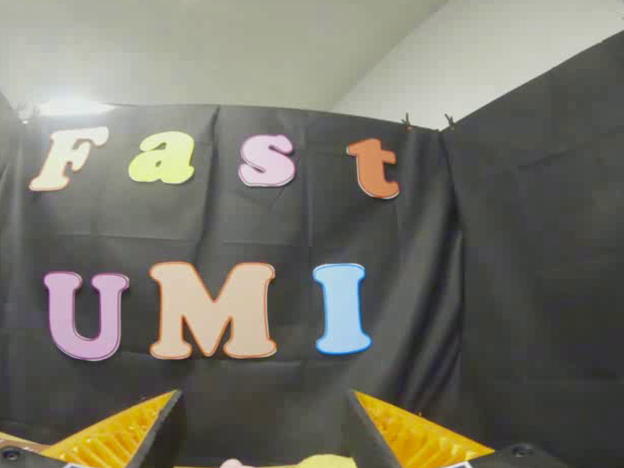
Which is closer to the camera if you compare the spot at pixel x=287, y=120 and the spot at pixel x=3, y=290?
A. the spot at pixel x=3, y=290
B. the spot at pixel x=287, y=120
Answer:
A. the spot at pixel x=3, y=290
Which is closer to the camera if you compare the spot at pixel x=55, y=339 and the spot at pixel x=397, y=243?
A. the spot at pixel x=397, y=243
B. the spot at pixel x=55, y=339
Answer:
B. the spot at pixel x=55, y=339
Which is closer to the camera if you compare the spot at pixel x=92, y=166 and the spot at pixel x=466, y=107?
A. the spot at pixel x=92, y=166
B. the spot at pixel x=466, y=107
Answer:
A. the spot at pixel x=92, y=166
